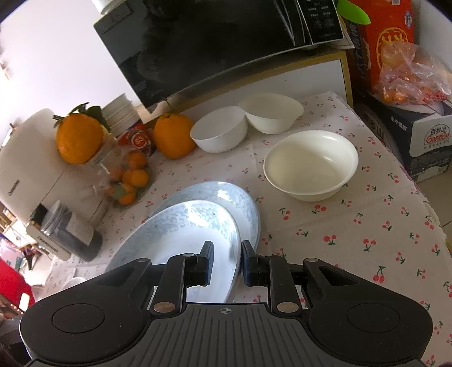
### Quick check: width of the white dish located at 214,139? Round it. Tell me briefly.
Maybe 9 centimetres.

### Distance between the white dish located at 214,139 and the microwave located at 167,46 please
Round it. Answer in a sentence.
That's roughly 21 centimetres.

